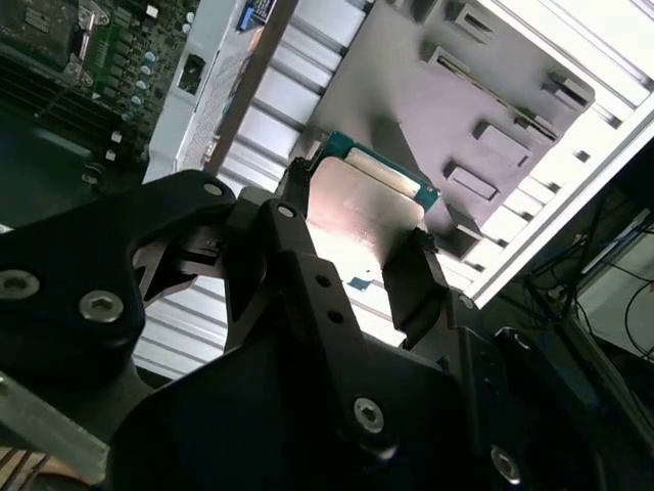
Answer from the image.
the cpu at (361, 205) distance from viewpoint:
0.146 m
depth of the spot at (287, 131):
0.399 m
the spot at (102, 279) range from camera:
0.067 m
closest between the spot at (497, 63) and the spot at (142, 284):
The spot at (142, 284)
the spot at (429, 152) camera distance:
0.401 m
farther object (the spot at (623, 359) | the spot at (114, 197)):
The spot at (623, 359)
